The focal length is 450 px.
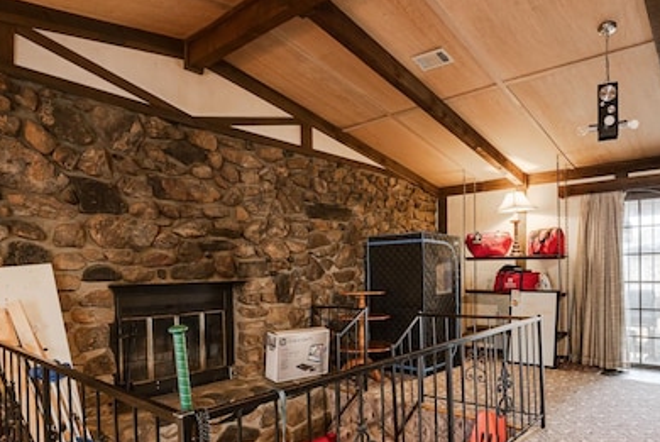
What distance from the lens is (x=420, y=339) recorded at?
472 centimetres

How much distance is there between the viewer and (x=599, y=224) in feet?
16.6

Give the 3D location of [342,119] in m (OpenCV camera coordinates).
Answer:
(0.17, -1.07, 5.05)

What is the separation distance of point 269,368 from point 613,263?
4.02 metres

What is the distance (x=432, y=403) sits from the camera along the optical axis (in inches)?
153

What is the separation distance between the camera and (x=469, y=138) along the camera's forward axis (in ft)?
15.9

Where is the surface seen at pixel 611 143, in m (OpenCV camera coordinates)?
(3.09, -0.86, 4.69)

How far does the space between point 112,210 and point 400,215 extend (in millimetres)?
3493

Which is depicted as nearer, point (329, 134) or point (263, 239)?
point (263, 239)

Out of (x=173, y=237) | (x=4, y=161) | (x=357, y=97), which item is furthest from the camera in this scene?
(x=357, y=97)

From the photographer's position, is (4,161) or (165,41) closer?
(4,161)

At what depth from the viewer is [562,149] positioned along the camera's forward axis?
503cm

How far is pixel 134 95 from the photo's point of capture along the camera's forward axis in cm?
379

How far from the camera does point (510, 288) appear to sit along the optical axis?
5.36 metres

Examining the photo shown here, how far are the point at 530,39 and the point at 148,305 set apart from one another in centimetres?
355

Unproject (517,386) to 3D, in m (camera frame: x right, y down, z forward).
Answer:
(1.82, 1.61, 4.06)

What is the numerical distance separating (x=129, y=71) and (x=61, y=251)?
1.43 meters

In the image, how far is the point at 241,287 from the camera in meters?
4.19

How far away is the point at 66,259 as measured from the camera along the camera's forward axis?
336 centimetres

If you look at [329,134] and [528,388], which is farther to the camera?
[329,134]

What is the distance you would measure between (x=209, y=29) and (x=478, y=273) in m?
4.43

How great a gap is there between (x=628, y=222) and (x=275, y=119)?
4240 mm

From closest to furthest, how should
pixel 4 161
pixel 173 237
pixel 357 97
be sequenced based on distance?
pixel 4 161
pixel 173 237
pixel 357 97
